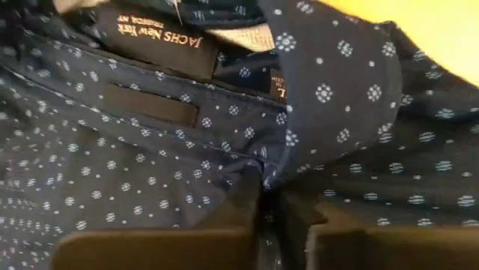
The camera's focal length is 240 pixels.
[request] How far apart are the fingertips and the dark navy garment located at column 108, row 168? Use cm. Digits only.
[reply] 9.5
